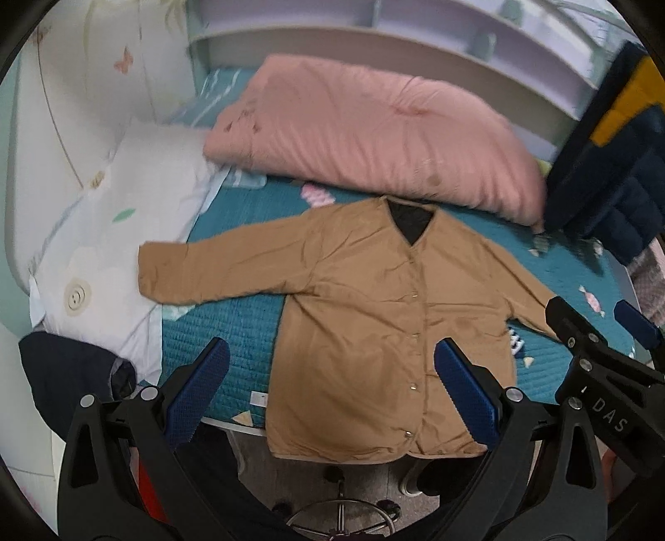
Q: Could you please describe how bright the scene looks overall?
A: Fairly well lit, with soft light
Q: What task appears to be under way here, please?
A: Probably folding or arranging clothing
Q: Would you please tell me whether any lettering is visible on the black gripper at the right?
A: Yes, there is lettering
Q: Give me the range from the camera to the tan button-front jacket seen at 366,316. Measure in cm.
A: 42.7 cm.
